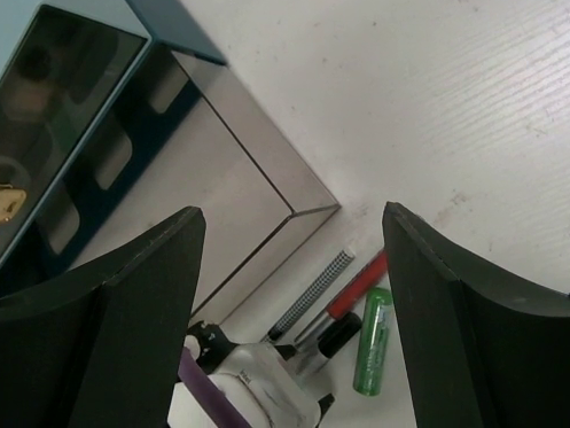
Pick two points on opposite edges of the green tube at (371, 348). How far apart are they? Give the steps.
True size ≈ 7.1 cm
Endpoints: (365, 394), (381, 288)
Size in the image = √((381 − 365)² + (394 − 288)²) = 107 px
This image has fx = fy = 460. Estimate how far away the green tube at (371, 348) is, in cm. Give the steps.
Depth = focal length × true size ÷ size in the image = 460 × 7.1 ÷ 107 = 30.5 cm
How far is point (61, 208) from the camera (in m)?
0.490
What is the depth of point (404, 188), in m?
0.306
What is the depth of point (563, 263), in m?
0.257
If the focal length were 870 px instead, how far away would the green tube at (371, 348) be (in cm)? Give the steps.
Depth = focal length × true size ÷ size in the image = 870 × 7.1 ÷ 107 = 57.7 cm
